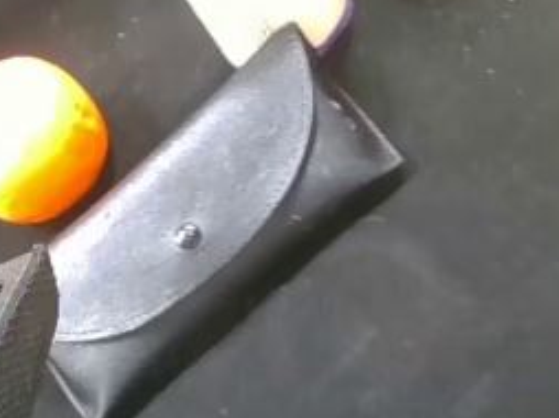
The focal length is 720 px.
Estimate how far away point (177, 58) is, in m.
0.354
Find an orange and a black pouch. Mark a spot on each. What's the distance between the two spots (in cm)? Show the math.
Orange: at (25, 137), depth ~ 30.8 cm
Black pouch: at (278, 155), depth ~ 26.6 cm
Difference across the image ~ 10.9 cm
Depth difference = 30.8 - 26.6 = 4.2 cm
Distance = sqrt(difference across the image**2 + depth difference**2) = sqrt(10.9**2 + 4.2**2) = 11.7 cm
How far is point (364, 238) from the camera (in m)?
0.272
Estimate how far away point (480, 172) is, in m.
0.262
